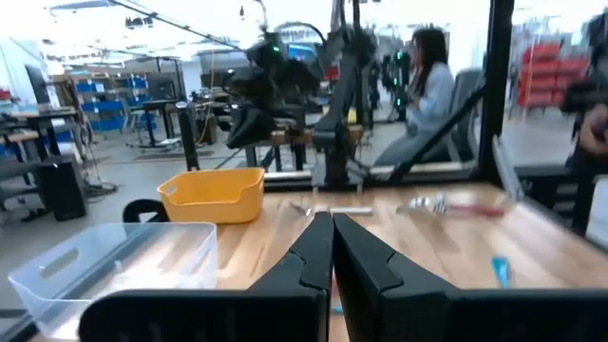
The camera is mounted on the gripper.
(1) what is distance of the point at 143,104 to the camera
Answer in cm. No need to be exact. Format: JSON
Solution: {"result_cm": 477}
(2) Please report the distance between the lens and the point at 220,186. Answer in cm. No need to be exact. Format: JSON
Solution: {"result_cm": 71}
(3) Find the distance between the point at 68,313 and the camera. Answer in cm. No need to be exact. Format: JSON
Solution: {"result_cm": 32}
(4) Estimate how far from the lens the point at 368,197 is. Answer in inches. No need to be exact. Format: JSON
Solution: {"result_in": 28}
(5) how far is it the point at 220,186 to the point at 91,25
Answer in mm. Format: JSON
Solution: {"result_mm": 5095}
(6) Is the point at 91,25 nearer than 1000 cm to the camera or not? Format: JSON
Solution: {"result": true}
